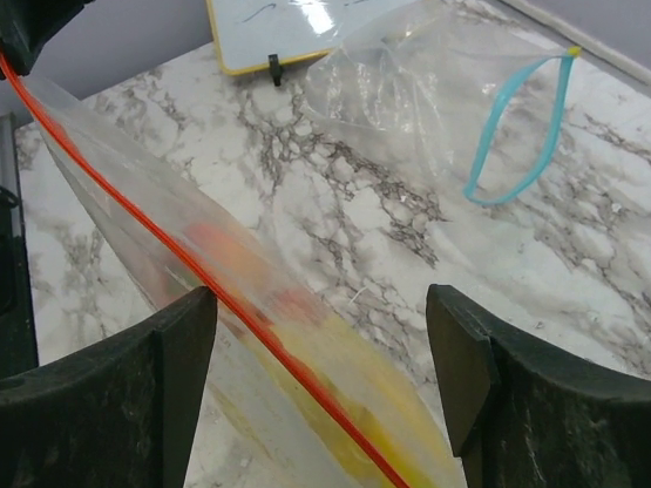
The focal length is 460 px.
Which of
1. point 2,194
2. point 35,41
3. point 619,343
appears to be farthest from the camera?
point 2,194

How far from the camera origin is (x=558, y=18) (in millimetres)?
612

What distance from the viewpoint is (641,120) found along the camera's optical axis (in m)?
0.485

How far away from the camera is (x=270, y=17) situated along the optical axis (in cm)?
63.0

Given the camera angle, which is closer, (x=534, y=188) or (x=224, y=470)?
(x=224, y=470)

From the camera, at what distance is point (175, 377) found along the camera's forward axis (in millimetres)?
112

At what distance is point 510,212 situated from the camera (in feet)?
1.478

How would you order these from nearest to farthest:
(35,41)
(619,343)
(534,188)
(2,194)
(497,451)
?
(497,451) → (35,41) → (619,343) → (534,188) → (2,194)

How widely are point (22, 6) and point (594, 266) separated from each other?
0.434 metres

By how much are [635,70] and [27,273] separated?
750 millimetres

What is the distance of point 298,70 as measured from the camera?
0.651m

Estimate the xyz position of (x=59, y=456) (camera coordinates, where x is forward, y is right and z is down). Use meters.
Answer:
(0.066, -0.037, 0.030)

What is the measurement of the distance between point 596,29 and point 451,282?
16.42 inches

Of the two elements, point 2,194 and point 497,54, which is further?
point 2,194

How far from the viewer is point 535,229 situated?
1.425 ft

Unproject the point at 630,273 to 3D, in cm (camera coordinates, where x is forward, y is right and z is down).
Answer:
(39.0, 26.6, 2.6)

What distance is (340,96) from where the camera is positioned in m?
0.473

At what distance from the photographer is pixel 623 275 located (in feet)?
1.283

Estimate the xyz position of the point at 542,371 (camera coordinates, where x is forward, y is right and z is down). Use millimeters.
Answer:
(75, 36, 21)

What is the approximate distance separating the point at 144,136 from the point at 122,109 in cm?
8.8

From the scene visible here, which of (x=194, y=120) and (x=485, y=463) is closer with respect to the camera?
(x=485, y=463)

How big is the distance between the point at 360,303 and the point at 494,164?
8.42 inches

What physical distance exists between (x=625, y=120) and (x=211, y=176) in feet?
1.565
